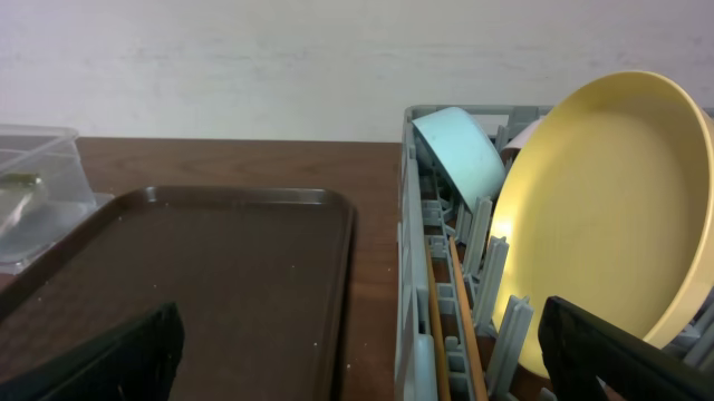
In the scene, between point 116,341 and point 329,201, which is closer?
point 116,341

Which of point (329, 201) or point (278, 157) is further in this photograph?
point (278, 157)

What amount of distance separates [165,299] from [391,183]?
29.8cm

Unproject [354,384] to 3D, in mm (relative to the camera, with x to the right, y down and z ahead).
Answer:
(0, 128, 249)

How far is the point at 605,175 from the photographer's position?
0.227 metres

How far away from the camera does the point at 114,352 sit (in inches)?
2.76

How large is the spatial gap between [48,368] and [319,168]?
0.472 meters

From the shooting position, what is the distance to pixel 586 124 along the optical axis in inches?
9.82

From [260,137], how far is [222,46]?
0.152 metres

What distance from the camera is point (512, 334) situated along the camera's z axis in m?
0.201

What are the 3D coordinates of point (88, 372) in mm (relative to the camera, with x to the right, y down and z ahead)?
(-47, 31, 64)

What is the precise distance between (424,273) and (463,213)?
16.1 cm

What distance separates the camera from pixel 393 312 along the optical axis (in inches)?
11.90

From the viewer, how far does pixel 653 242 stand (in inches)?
7.12

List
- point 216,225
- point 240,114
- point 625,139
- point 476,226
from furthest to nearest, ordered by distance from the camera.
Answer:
point 240,114, point 216,225, point 476,226, point 625,139

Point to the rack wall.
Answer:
(412, 223)

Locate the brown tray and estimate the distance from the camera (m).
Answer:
(201, 267), 0.352 m

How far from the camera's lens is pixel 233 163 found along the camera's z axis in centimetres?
54.9

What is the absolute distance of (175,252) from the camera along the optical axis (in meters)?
0.373
